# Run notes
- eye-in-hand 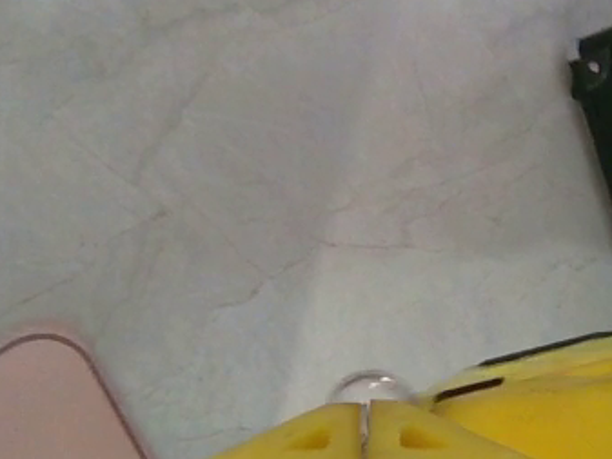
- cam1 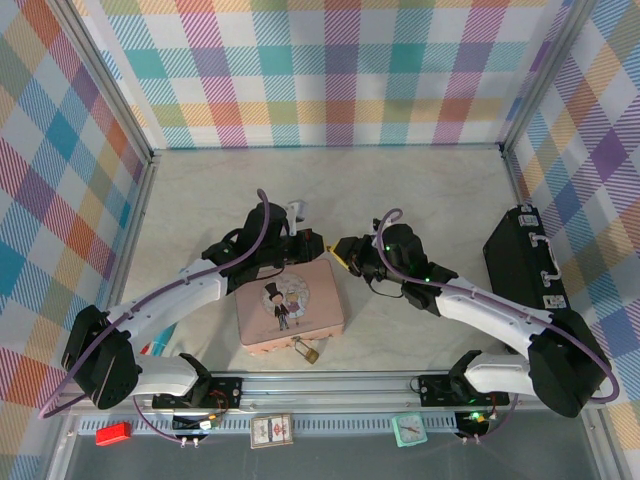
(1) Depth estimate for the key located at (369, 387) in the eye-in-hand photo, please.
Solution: 35.2 cm from the camera.
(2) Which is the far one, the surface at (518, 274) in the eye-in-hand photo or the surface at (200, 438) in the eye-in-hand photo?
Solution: The surface at (518, 274) in the eye-in-hand photo lies farther out.
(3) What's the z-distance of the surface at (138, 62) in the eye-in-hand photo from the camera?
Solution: 30.2 cm, roughly.
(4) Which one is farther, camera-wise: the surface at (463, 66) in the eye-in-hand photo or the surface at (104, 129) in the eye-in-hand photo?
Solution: Looks like the surface at (463, 66) in the eye-in-hand photo.
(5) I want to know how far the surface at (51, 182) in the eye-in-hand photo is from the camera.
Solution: Maybe 27.2 cm.
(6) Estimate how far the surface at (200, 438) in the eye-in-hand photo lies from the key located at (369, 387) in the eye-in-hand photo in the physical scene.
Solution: Approximately 9.4 cm.
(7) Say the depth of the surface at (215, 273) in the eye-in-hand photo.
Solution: It's roughly 30.9 cm from the lens.
